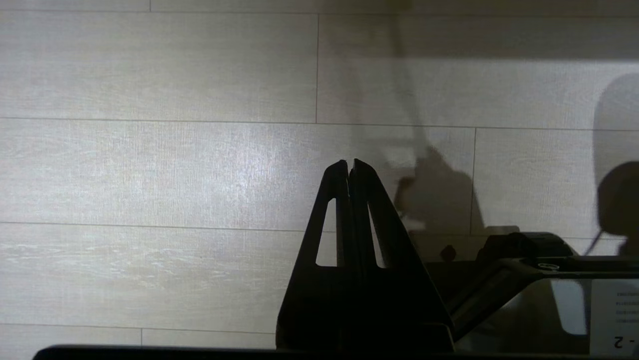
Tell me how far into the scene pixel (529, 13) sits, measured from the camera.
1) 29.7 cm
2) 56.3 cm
2
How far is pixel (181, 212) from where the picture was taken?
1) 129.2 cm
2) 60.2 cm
2
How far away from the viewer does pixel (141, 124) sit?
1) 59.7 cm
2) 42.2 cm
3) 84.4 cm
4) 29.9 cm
1
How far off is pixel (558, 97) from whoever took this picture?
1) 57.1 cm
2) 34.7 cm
1
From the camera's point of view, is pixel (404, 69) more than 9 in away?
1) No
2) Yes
2
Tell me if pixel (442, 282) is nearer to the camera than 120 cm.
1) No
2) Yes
2
